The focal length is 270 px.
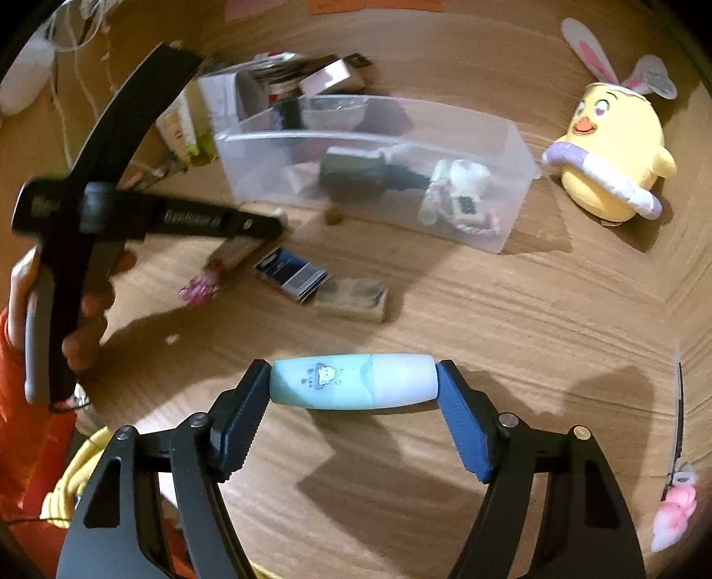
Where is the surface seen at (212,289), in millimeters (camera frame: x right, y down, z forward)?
(-100, -4, 181)

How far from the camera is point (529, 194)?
0.249m

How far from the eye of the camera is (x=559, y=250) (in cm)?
19.1

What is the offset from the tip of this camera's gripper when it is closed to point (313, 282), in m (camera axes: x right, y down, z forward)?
(-0.024, -0.045, 0.042)

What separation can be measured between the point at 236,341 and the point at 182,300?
0.066 meters

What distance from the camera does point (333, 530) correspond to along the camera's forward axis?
0.087 meters

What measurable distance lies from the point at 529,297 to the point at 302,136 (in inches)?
7.82

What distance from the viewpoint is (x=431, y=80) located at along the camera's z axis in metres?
0.297

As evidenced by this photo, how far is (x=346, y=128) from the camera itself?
0.306 metres

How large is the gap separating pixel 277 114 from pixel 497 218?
0.657ft

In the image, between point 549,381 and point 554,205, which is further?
point 554,205

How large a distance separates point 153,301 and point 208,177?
219 millimetres

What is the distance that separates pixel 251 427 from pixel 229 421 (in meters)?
0.015

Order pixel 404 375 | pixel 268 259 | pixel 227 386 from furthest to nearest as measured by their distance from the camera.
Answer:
1. pixel 268 259
2. pixel 227 386
3. pixel 404 375

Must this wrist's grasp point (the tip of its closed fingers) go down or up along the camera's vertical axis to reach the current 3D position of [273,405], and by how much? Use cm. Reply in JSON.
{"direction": "down", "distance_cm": 2.0}

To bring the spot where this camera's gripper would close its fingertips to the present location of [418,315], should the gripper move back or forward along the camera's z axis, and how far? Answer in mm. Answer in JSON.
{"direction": "forward", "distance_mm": 30}

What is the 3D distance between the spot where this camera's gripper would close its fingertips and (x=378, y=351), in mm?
23

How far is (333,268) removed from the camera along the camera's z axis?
0.615 ft

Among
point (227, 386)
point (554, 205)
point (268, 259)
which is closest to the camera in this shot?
point (227, 386)

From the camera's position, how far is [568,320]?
0.482ft

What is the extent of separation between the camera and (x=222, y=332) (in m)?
0.158

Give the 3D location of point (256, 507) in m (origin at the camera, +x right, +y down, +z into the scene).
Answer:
(-0.044, 0.098, 0.094)

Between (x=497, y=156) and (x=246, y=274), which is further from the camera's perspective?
(x=497, y=156)

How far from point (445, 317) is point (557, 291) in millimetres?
100

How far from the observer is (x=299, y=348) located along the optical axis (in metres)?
0.149

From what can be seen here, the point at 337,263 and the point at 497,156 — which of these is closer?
the point at 337,263

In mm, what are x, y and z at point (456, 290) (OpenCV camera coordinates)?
(69, -3, 170)
